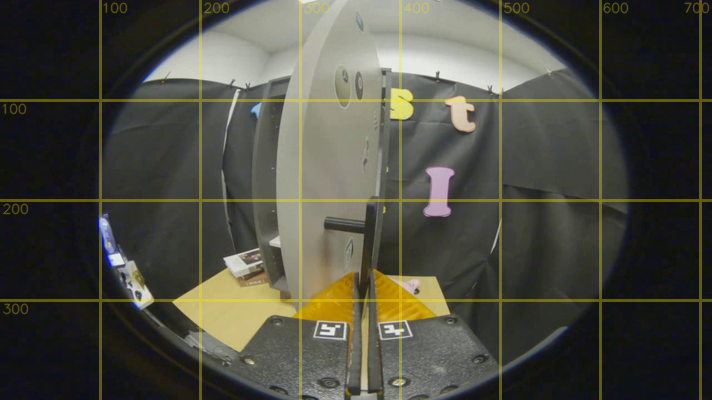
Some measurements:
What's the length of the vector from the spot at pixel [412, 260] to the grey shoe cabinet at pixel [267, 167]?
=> Roughly 97 centimetres in a straight line.
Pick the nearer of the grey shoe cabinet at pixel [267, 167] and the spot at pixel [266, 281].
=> I'd say the grey shoe cabinet at pixel [267, 167].
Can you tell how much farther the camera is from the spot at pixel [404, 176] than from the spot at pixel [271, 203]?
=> By about 39 centimetres.
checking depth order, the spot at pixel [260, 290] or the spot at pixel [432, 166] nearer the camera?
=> Going with the spot at pixel [260, 290].
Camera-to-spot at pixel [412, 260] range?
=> Maybe 106 centimetres.
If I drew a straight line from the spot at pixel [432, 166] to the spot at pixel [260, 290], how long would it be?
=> approx 114 centimetres
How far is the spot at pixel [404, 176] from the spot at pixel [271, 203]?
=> 69 centimetres or so.
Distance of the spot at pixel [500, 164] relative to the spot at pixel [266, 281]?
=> My estimate is 151 centimetres.
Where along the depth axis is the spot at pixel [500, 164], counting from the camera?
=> 85 centimetres or so.
